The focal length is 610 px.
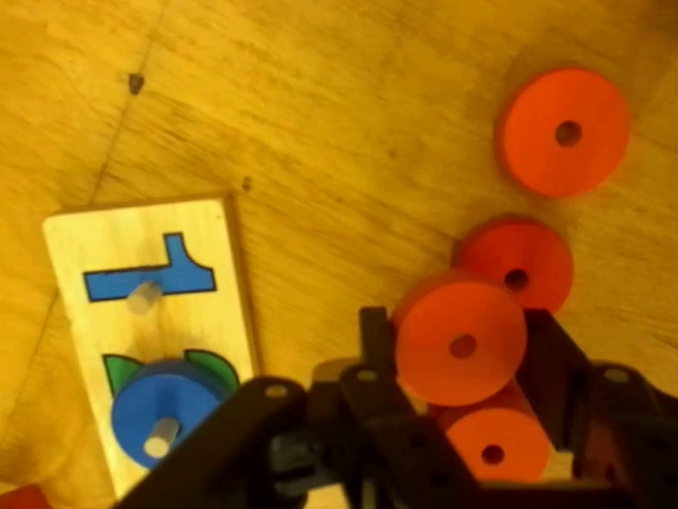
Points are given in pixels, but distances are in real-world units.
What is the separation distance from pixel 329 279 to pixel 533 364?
6.8cm

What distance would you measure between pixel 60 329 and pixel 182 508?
13.3cm

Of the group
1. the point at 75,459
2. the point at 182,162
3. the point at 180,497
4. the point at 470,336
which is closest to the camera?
the point at 180,497

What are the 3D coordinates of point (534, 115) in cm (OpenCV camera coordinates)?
(5.4, -3.8, 16.7)

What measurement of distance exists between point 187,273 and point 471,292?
83 mm

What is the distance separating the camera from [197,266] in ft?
0.591

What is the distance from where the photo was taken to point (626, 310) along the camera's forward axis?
195 millimetres

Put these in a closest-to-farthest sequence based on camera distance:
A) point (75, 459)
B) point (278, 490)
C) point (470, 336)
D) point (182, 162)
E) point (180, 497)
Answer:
point (180, 497)
point (278, 490)
point (470, 336)
point (182, 162)
point (75, 459)

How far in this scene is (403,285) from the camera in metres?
0.194

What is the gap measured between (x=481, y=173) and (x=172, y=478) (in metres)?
0.127

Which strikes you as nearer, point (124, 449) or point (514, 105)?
point (514, 105)

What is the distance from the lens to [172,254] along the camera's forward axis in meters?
0.179

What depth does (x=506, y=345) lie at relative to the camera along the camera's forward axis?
16.1 cm

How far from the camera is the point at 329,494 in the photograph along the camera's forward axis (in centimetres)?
22.0

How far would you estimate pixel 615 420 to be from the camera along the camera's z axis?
10.2cm

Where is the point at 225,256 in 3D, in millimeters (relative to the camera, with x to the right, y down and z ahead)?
(-34, 1, 179)

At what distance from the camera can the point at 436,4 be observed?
6.65 inches

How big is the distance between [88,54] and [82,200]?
43mm

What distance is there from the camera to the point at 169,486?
0.092 metres

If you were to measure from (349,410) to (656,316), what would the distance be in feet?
0.425

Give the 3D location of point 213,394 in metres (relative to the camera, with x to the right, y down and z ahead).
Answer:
(-0.038, 0.042, 0.182)

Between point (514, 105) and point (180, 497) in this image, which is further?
point (514, 105)

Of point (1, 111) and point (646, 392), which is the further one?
point (1, 111)
